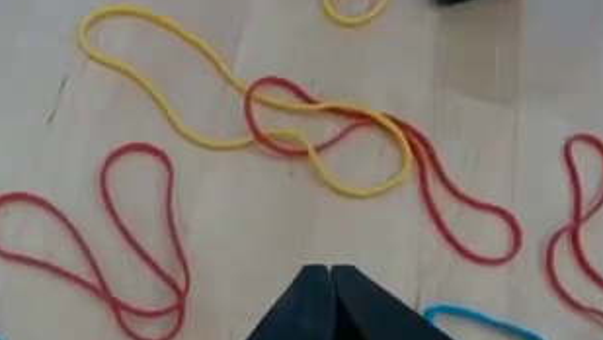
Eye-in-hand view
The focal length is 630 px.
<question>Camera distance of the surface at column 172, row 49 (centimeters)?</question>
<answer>27.8 cm</answer>
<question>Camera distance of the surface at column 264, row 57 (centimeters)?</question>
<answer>29.0 cm</answer>
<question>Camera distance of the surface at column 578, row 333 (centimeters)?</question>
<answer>28.1 cm</answer>
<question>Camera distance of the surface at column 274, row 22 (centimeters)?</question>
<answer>30.0 cm</answer>
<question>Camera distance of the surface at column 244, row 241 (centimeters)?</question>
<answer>25.2 cm</answer>
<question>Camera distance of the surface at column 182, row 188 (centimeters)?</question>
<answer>25.3 cm</answer>
